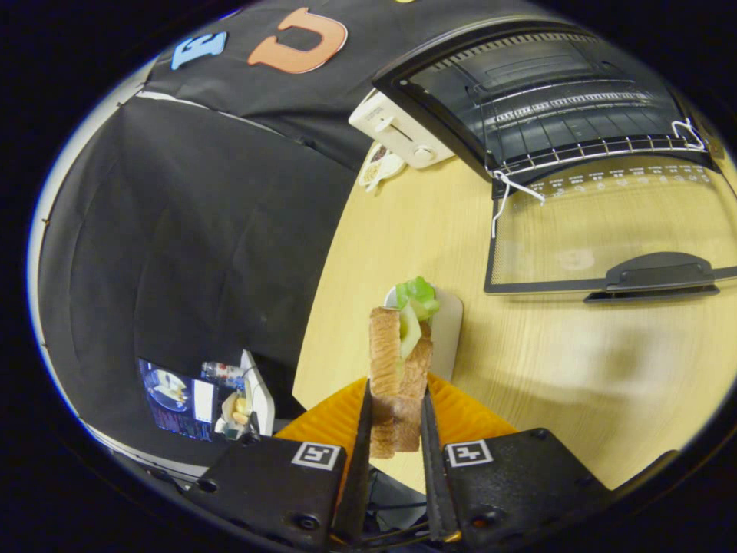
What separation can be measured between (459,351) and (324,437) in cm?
18.8

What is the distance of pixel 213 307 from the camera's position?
34.16 inches

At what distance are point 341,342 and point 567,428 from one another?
34.5 cm

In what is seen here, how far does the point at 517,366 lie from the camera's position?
177mm

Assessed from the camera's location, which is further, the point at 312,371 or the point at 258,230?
the point at 258,230

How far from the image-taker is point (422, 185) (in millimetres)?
383

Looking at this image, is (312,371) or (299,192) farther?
(299,192)

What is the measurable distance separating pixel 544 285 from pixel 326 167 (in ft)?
2.949

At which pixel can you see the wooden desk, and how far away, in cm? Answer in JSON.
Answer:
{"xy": [589, 376], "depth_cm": 12.1}

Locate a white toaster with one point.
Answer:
(398,129)

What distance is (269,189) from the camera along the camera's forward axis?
821mm

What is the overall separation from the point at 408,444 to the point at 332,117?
884 millimetres

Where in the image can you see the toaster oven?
(551, 100)

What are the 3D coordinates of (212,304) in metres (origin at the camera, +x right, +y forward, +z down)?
(-0.629, 0.862, 0.118)

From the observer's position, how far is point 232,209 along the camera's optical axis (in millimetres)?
794

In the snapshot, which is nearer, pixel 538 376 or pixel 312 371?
pixel 538 376

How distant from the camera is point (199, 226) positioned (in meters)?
0.763

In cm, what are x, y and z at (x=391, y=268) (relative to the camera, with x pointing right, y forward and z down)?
(3.3, 36.4, -1.4)

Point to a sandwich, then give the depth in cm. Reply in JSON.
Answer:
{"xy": [399, 369], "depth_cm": 11.5}

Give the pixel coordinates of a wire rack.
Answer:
(589, 146)

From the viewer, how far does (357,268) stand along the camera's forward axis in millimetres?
437

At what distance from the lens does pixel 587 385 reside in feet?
0.391
